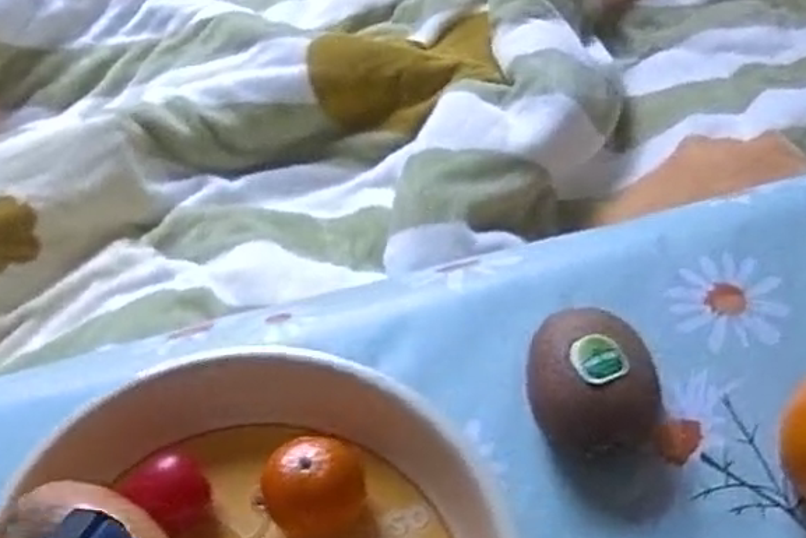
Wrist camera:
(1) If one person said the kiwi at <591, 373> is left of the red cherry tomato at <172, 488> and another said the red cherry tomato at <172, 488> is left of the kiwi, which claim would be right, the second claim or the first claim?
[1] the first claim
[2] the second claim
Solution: [2]
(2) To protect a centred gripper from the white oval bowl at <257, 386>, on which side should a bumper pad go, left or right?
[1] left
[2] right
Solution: [1]
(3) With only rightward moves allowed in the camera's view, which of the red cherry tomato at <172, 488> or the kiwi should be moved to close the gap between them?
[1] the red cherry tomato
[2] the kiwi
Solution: [1]
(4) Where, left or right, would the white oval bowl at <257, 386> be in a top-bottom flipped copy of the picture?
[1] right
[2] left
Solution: [2]
